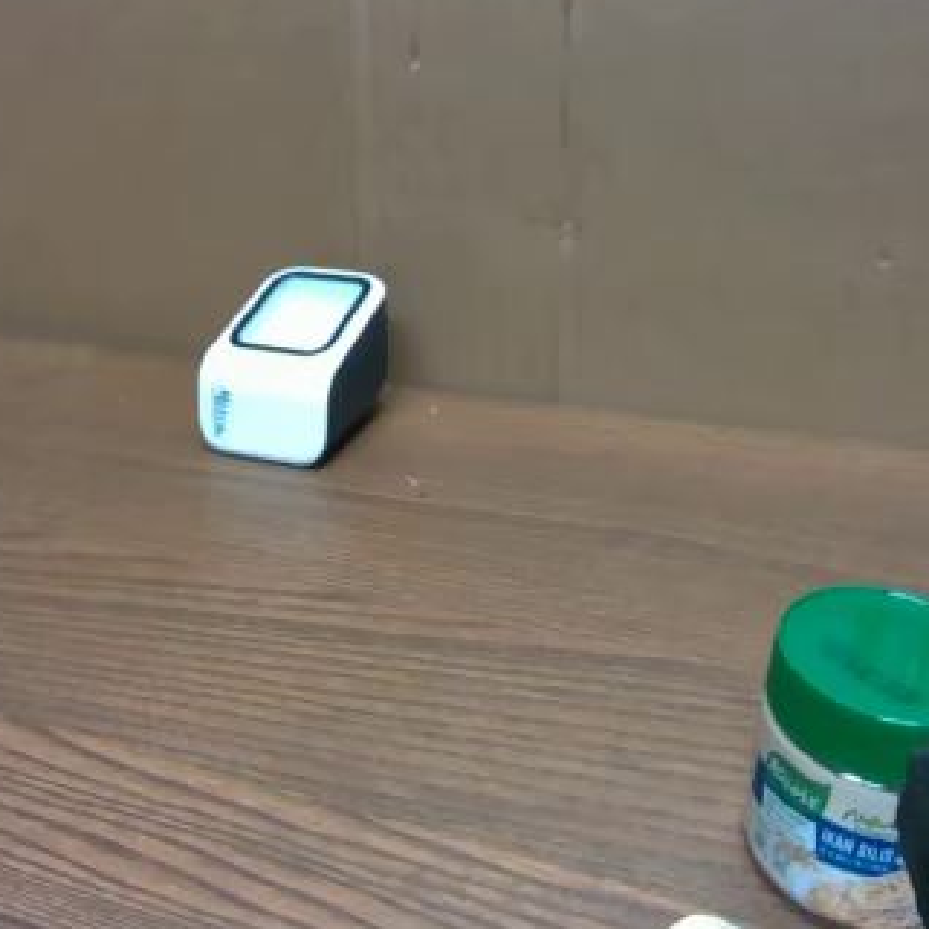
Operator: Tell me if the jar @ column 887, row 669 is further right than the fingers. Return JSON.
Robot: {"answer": true}
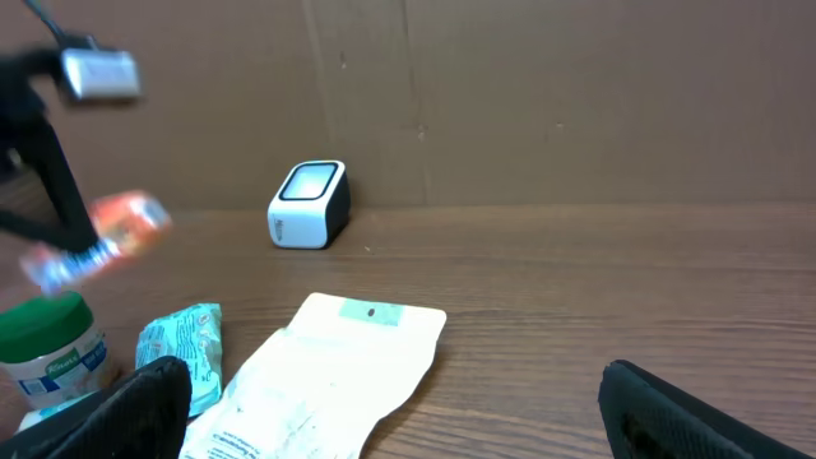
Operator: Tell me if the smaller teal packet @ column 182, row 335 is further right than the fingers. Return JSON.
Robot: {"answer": false}
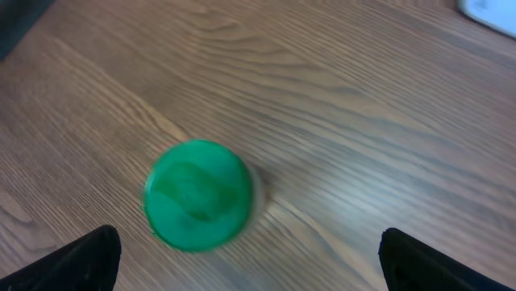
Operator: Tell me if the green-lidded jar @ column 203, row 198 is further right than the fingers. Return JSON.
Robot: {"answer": false}
